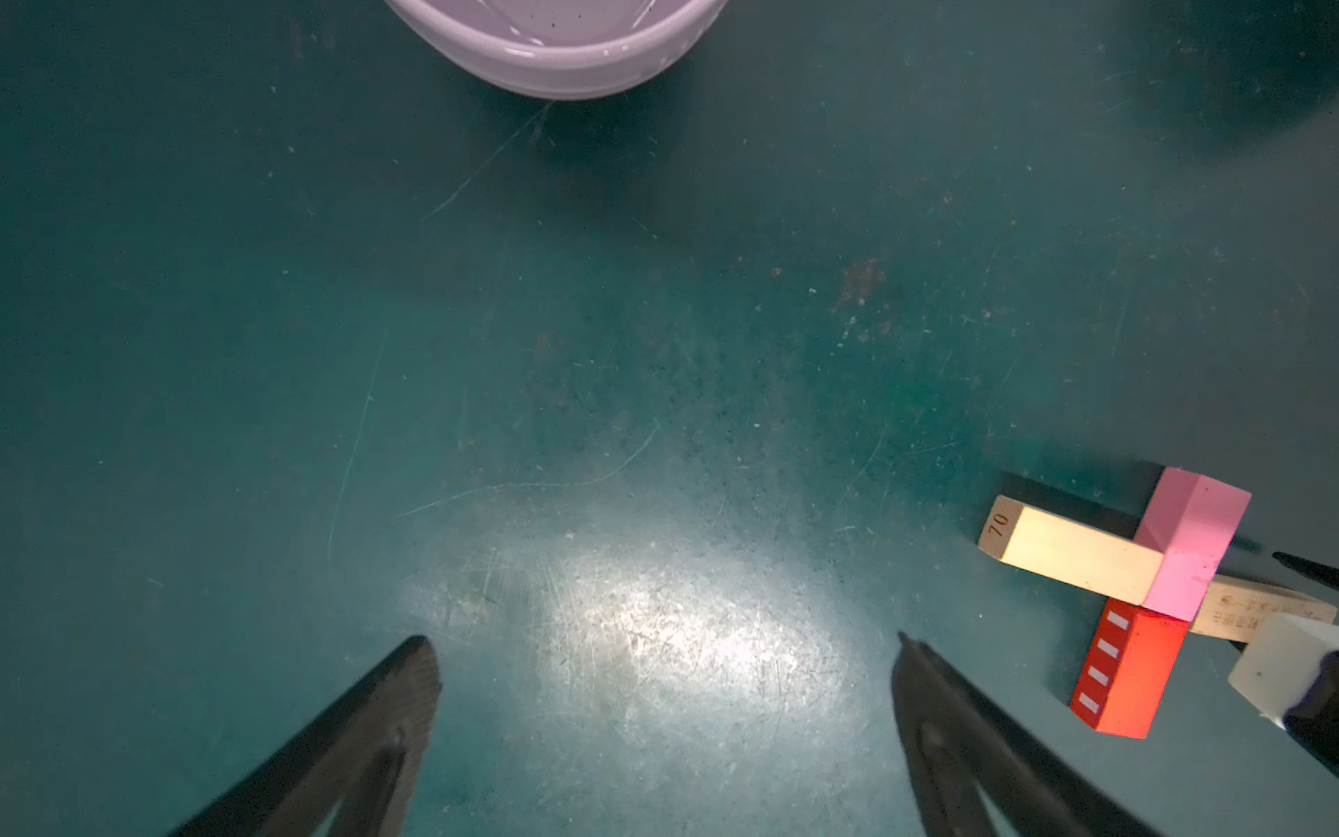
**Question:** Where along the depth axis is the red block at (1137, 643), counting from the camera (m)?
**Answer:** 0.21

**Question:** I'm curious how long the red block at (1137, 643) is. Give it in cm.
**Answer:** 6

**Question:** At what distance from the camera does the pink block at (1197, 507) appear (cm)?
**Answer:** 20

